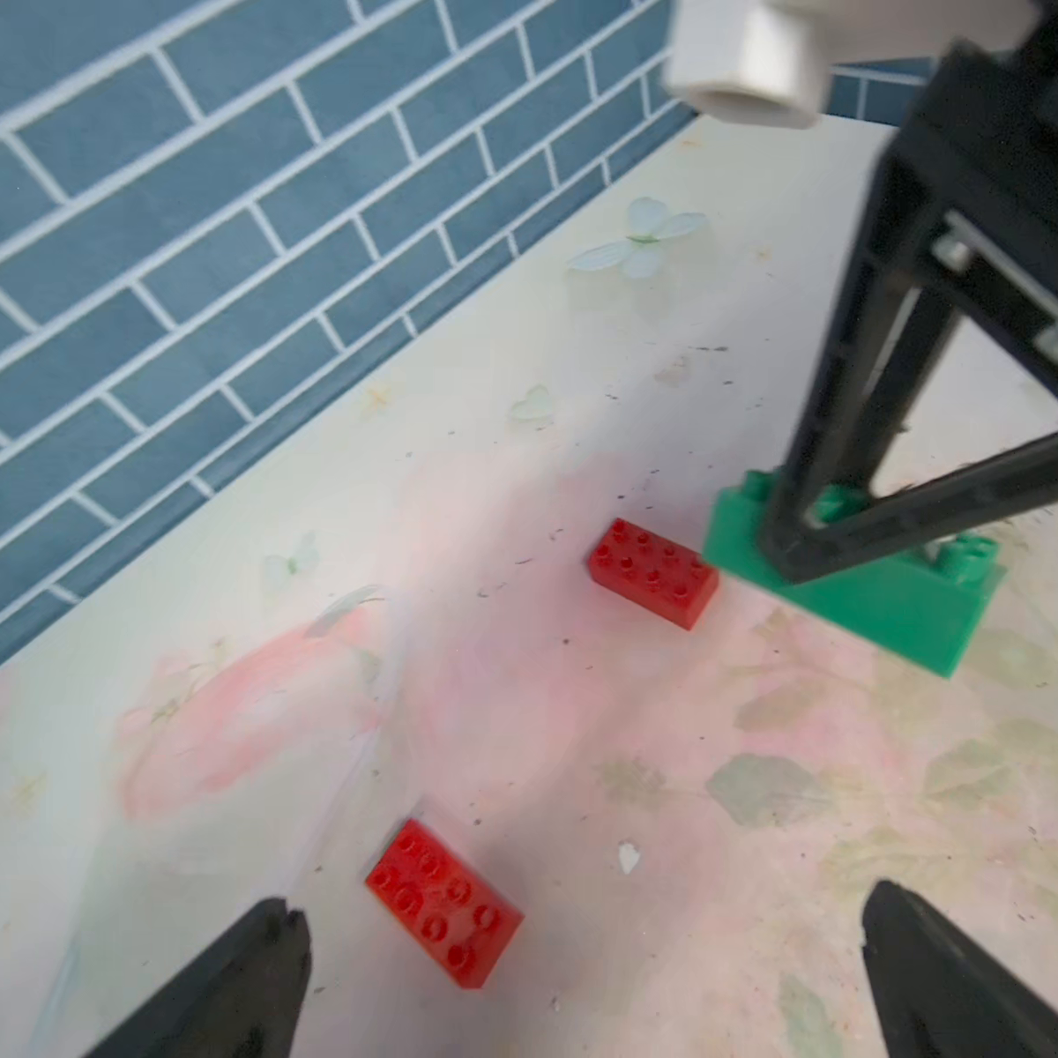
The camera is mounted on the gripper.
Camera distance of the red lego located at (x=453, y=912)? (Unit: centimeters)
24.6 cm

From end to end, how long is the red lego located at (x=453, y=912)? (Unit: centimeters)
6.5 cm

